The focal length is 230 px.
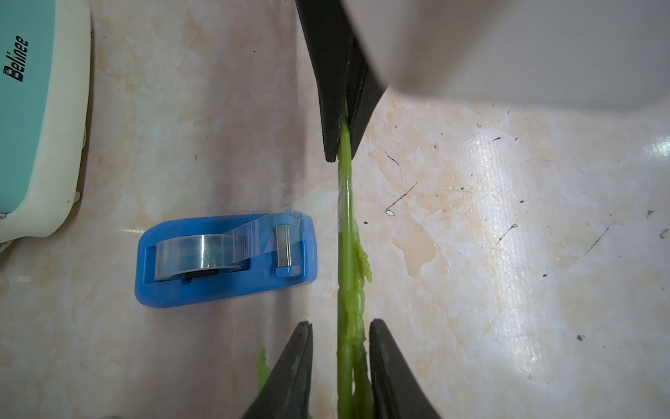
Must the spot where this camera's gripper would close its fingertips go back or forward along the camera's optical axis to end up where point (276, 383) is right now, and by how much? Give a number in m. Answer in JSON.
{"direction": "back", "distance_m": 0.030}

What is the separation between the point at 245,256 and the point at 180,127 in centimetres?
16.3

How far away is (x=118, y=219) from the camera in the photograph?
0.23m

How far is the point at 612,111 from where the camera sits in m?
0.18

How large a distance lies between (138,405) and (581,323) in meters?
0.33

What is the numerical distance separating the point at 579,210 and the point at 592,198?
0.043 ft

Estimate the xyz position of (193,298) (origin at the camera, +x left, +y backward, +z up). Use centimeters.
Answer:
(9.7, -15.7, -6.1)

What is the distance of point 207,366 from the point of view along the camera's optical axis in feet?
0.61

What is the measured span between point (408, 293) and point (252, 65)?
9.90 inches

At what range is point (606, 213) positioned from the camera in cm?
16.9

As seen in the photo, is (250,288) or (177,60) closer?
(250,288)

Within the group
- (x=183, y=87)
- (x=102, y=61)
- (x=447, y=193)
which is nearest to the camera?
(x=447, y=193)

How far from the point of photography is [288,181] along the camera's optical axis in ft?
0.69

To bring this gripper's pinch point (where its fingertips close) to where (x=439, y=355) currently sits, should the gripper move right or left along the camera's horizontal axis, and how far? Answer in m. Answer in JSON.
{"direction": "right", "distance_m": 0.072}

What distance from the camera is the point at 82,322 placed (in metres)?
0.21

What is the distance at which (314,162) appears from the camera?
0.687 feet

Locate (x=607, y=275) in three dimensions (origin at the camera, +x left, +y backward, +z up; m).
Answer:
(-0.186, -0.161, -0.048)

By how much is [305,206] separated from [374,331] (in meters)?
0.13

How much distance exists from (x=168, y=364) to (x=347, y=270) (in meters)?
0.20

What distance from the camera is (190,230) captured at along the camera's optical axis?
16.0 cm

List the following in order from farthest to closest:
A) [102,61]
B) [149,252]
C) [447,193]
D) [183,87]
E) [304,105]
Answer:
[102,61] > [183,87] > [304,105] > [447,193] > [149,252]

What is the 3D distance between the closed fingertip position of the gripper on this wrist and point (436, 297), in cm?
10.8

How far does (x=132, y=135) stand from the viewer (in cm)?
24.4

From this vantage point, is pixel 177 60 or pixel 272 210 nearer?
pixel 272 210

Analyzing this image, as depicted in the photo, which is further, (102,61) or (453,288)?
(102,61)

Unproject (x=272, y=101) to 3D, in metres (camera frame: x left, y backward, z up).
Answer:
(0.064, -0.230, 0.091)

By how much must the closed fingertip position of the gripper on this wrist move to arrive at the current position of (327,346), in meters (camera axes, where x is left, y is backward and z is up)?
(0.008, -0.081, -0.052)
